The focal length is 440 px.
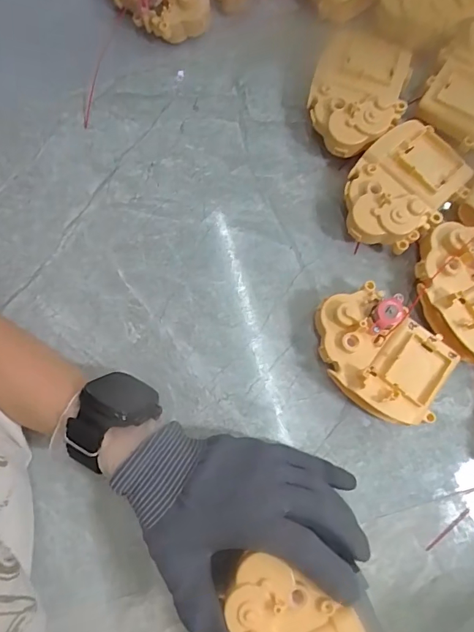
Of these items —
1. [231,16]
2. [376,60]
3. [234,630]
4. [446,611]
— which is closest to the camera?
[234,630]

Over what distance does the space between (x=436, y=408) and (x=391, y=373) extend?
60 millimetres

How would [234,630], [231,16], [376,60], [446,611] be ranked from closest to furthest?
[234,630], [446,611], [376,60], [231,16]

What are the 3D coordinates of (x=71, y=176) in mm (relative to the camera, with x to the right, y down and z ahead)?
(-138, -117, 365)

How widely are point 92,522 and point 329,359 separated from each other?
0.203 m

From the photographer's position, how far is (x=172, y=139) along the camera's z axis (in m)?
0.372

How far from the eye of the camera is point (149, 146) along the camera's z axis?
36.7cm

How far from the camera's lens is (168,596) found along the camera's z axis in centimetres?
29.7

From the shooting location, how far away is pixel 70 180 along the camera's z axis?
1.188ft

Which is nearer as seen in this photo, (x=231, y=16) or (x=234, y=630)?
(x=234, y=630)

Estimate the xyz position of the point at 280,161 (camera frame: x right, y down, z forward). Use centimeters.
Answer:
(3.6, -12.9, 36.3)

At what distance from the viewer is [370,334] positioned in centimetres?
30.5

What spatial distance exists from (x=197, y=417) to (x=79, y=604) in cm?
14.6

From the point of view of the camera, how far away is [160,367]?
0.330 meters

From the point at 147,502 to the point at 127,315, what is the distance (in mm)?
139

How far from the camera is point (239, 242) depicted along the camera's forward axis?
350 millimetres

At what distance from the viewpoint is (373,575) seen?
0.978 feet

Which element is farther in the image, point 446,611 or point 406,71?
point 406,71

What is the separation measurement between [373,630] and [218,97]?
42.2 cm

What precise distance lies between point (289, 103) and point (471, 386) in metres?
0.276

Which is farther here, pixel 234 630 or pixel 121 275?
pixel 121 275

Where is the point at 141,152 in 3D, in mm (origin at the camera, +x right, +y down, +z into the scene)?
(-80, -137, 365)

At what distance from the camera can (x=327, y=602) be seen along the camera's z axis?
0.246m
